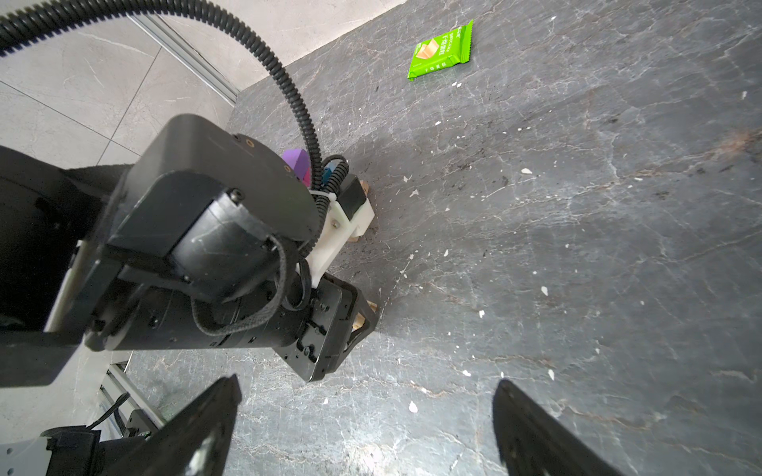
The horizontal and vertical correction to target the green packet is 10.7 centimeters right and 13.6 centimeters up.
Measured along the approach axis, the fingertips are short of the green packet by 34.0 centimeters.
